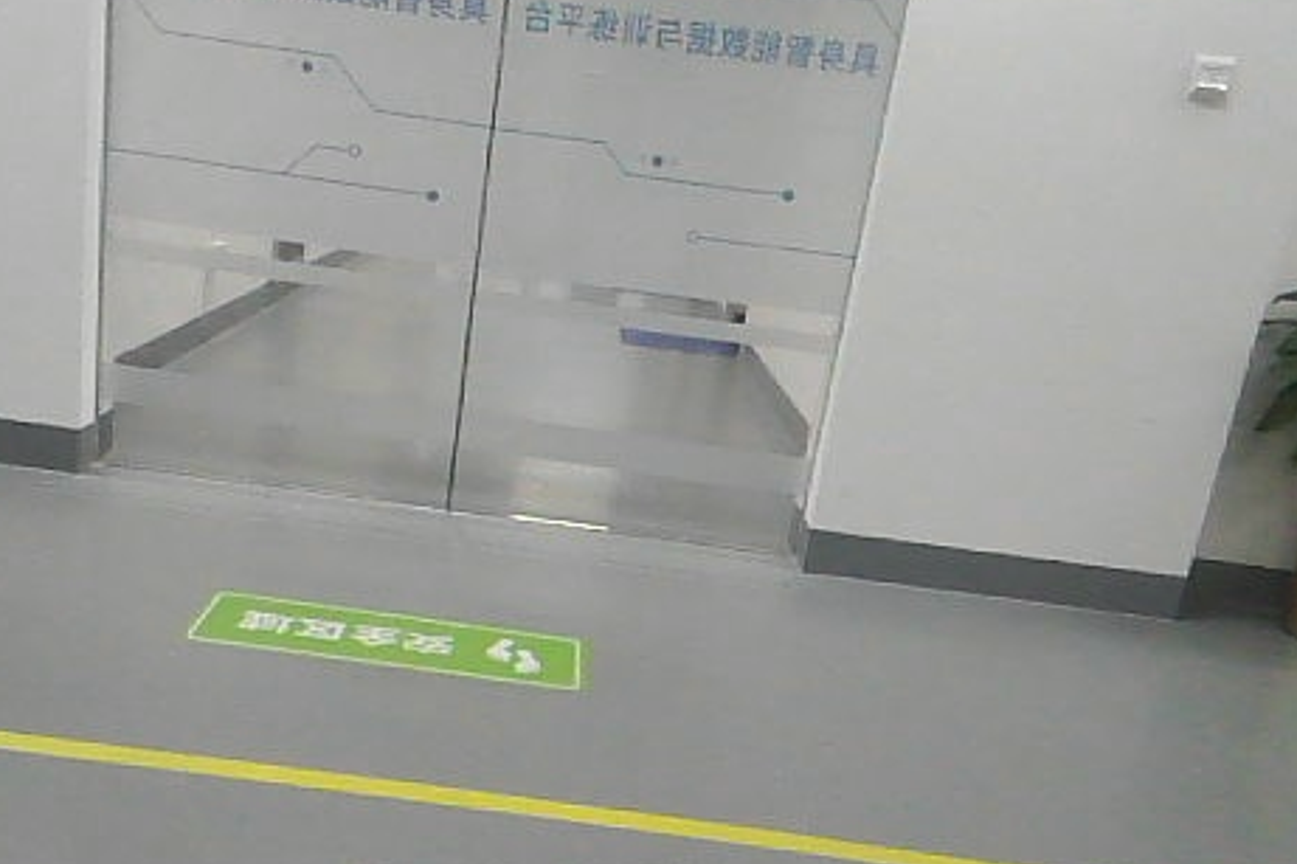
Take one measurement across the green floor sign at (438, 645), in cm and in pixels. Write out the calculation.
Actual size ≈ 75.7 cm
Edge pixels: (203, 614), (580, 665)
Size in pixels = √((580 − 203)² + (665 − 614)²) = 380 px
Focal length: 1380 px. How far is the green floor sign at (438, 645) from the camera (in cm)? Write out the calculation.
Depth = focal length × actual size / size in pixels = 1380 × 75.7 / 380 = 274.9 cm
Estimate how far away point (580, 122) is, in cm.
334.4
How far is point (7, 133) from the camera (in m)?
3.347
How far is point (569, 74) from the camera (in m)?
3.317
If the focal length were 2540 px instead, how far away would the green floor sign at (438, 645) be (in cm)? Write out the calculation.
Depth = focal length × actual size / size in pixels = 2540 × 75.7 / 380 = 506.0 cm
